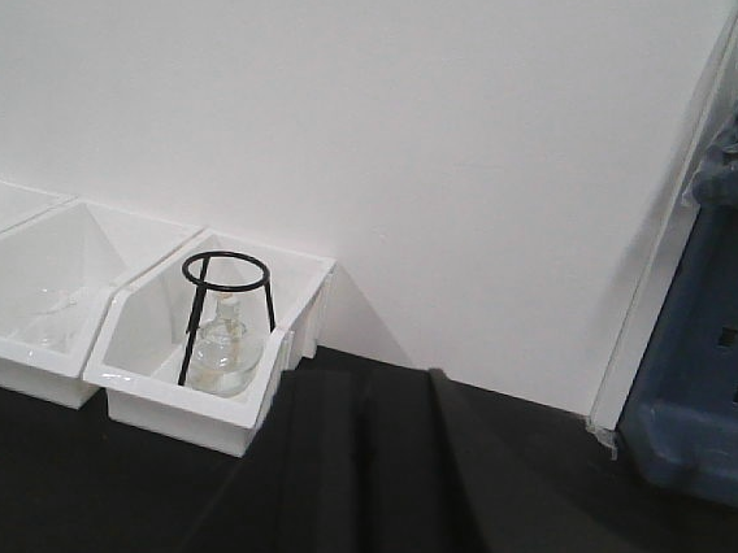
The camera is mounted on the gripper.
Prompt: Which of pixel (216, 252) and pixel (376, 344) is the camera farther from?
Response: Pixel (376, 344) is more distant.

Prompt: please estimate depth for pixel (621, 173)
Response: The camera is 0.631 m from pixel (621, 173).

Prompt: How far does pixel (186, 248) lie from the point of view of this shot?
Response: About 0.683 m from the camera.

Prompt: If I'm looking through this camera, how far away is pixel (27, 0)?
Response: 0.679 m, roughly.

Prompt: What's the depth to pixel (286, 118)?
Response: Depth: 0.672 m.

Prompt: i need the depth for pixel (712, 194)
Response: Looks like 0.538 m.

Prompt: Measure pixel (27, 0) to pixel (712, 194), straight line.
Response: roughly 0.703 m

